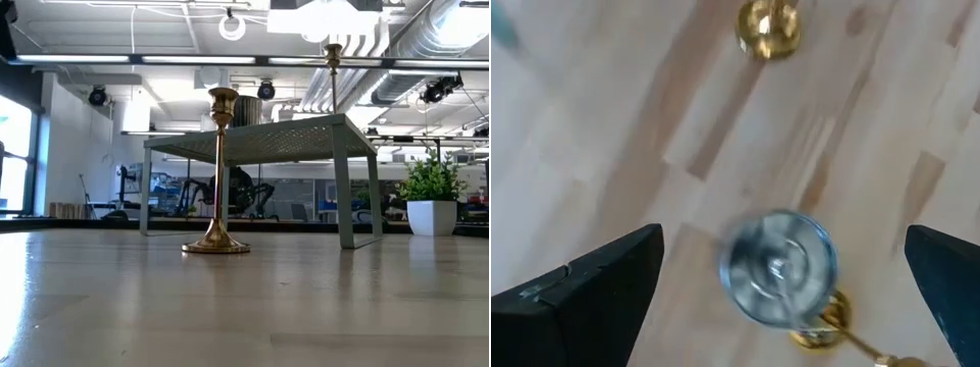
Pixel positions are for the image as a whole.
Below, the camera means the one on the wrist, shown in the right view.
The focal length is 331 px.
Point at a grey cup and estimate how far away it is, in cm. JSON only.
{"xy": [778, 268], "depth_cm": 21.9}
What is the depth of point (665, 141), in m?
0.299
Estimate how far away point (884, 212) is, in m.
0.331
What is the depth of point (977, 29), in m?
0.378
